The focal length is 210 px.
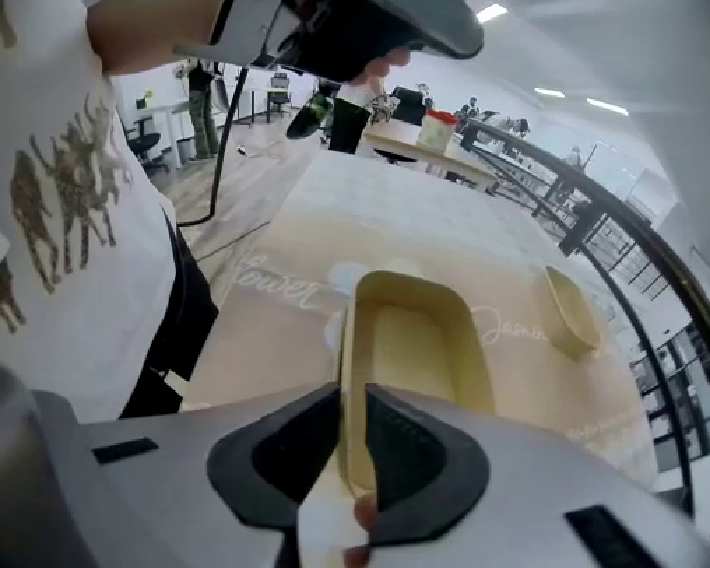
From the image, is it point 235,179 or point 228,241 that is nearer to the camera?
point 228,241

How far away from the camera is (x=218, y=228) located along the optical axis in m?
1.29

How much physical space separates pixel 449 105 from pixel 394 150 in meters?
5.09

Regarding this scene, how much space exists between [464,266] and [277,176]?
211.7cm

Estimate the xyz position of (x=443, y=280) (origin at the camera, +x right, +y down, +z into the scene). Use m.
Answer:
(0.131, -0.005, 0.298)

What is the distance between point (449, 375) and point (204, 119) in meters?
3.13

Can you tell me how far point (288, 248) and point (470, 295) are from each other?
26.8 centimetres

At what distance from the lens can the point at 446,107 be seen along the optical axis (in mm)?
3964

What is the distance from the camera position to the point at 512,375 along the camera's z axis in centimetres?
21.5

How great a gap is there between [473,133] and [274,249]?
2.07 metres

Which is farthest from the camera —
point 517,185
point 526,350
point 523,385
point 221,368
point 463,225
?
point 517,185

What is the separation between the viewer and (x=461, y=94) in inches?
145.41

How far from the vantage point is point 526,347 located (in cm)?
24.6

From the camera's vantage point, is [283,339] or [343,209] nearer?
[283,339]

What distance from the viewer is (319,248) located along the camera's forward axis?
290mm

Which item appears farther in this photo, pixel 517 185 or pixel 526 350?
pixel 517 185

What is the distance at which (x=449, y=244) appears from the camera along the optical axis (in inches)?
14.49

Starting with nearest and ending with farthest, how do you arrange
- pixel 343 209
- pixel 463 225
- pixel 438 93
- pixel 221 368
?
1. pixel 221 368
2. pixel 343 209
3. pixel 463 225
4. pixel 438 93

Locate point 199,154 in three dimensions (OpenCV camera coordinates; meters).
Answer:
(-1.917, -1.584, 1.995)

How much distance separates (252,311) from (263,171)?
2289 mm

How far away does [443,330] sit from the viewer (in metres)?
0.21

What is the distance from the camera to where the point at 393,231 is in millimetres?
355

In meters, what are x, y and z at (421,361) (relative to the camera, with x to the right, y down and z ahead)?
(0.062, 0.073, 0.188)
